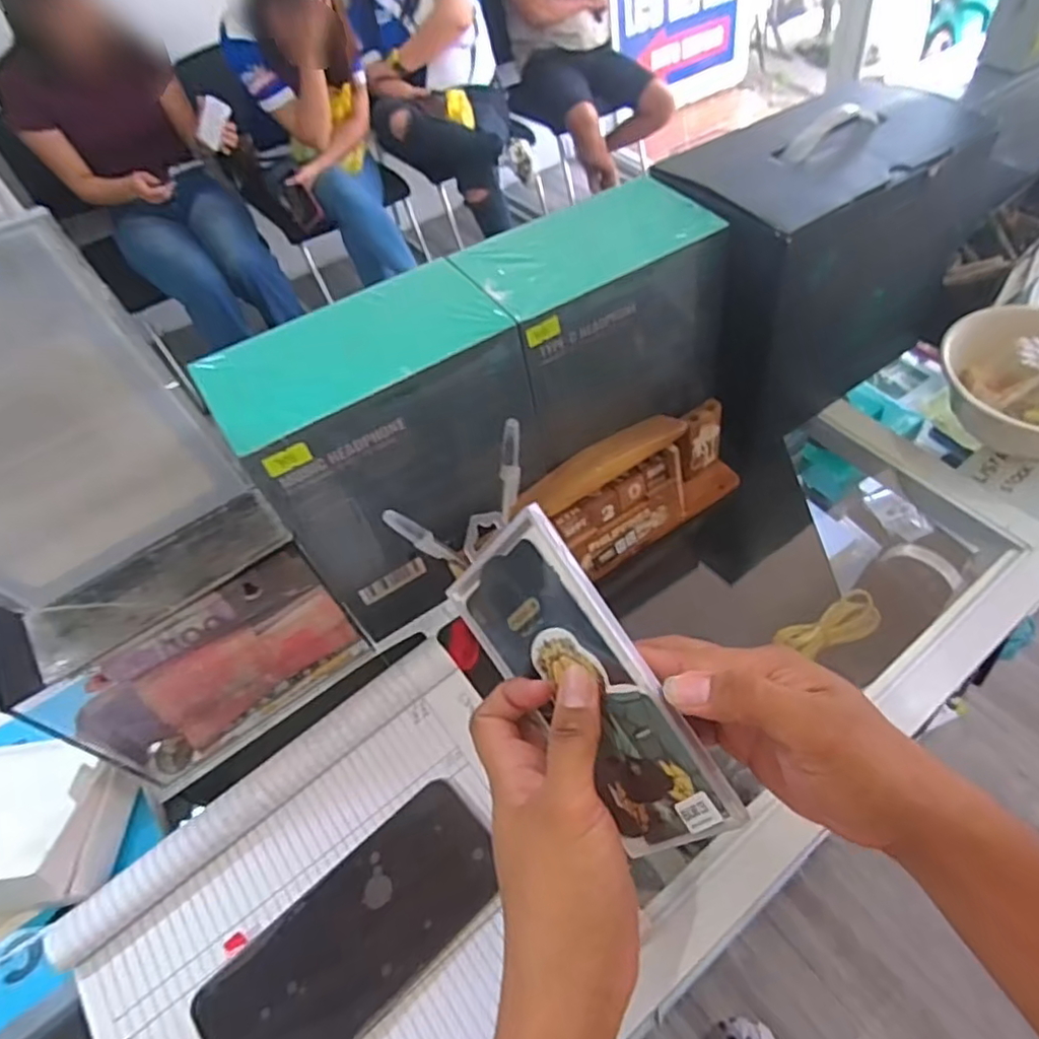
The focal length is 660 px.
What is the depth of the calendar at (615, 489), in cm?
49.8
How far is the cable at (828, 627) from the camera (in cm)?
67.4
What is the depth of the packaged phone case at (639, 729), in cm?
32.6
